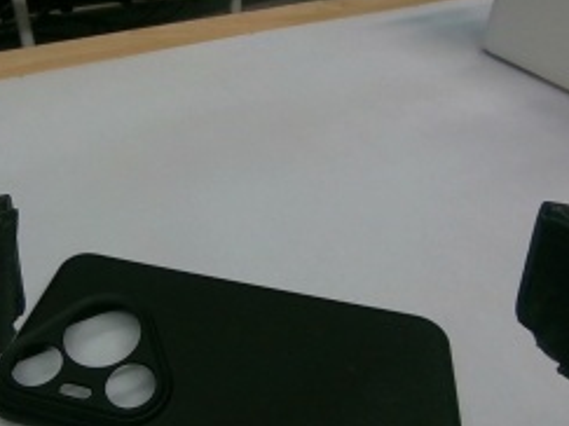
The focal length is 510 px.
From where the picture was taken, the flat black case at (242, 368) is about 18.7 centimeters away.
The distance between the lens and the surface at (455, 169) is 32.1 centimeters.
The range from the camera to the surface at (146, 19) is 197.0 centimeters.
Comparing the surface at (188, 347) and the surface at (141, 242), the smaller distance from the camera belongs to the surface at (188, 347).
In this photo, of the surface at (162, 342) and the surface at (446, 31), the one closer to the camera is the surface at (162, 342).
The distance from the camera to the surface at (247, 55) comes out to 41.4 centimeters.
The distance separating the surface at (162, 342) and the flat black case at (242, 368) is roughly 3.2 centimeters.
